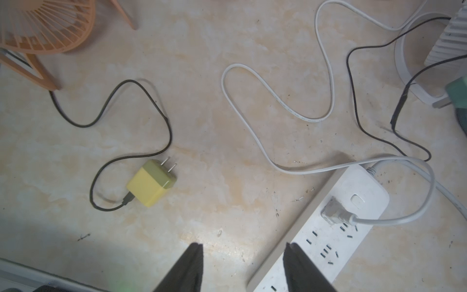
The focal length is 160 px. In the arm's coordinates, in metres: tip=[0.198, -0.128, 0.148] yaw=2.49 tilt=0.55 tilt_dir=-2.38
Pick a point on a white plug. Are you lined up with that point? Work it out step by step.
White plug: pixel (333, 212)
Going straight down, the gripper lands at: (225, 195)
Gap right in the image ≈ 0.129 m
Gap up in the image ≈ -0.014 m
Image right, in the arm's axes = (cos(yaw), sin(yaw)) = (cos(2.49), sin(2.49)) = (-0.795, 0.606)
Image up, in the arm's axes = (-sin(yaw), cos(yaw)) = (-0.606, -0.795)
Move = gap right × image right + gap up × image up = 0.129 × (-0.795, 0.606) + (-0.014) × (-0.606, -0.795) = (-0.094, 0.089) m
Target = tip + move = (0.198, -0.128) + (-0.094, 0.089) = (0.104, -0.039) m
Distance to move = √((-0.094)² + 0.089²) = 0.129 m
Lined up (within 0.02 m)? 0.129 ≥ 0.02, so no
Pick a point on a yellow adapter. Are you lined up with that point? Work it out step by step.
Yellow adapter: pixel (151, 183)
Going straight down, the gripper lands at: (225, 195)
Gap right in the image ≈ -0.091 m
Gap up in the image ≈ 0.019 m
Image right, in the arm's axes = (cos(yaw), sin(yaw)) = (cos(2.49), sin(2.49)) = (-0.795, 0.606)
Image up, in the arm's axes = (-sin(yaw), cos(yaw)) = (-0.606, -0.795)
Move = gap right × image right + gap up × image up = -0.091 × (-0.795, 0.606) + 0.019 × (-0.606, -0.795) = (0.061, -0.070) m
Target = tip + move = (0.198, -0.128) + (0.061, -0.070) = (0.259, -0.198) m
Distance to move = √(0.061² + (-0.070)²) = 0.093 m
Lined up (within 0.02 m)? 0.093 ≥ 0.02, so no
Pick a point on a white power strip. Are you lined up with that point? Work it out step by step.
White power strip: pixel (366, 184)
Going straight down, the gripper lands at: (225, 195)
Gap right in the image ≈ 0.181 m
Gap up in the image ≈ 0.016 m
Image right, in the arm's axes = (cos(yaw), sin(yaw)) = (cos(2.49), sin(2.49)) = (-0.795, 0.606)
Image up, in the arm's axes = (-sin(yaw), cos(yaw)) = (-0.606, -0.795)
Move = gap right × image right + gap up × image up = 0.181 × (-0.795, 0.606) + 0.016 × (-0.606, -0.795) = (-0.154, 0.097) m
Target = tip + move = (0.198, -0.128) + (-0.154, 0.097) = (0.044, -0.031) m
Distance to move = √((-0.154)² + 0.097²) = 0.182 m
Lined up (within 0.02 m)? 0.182 ≥ 0.02, so no
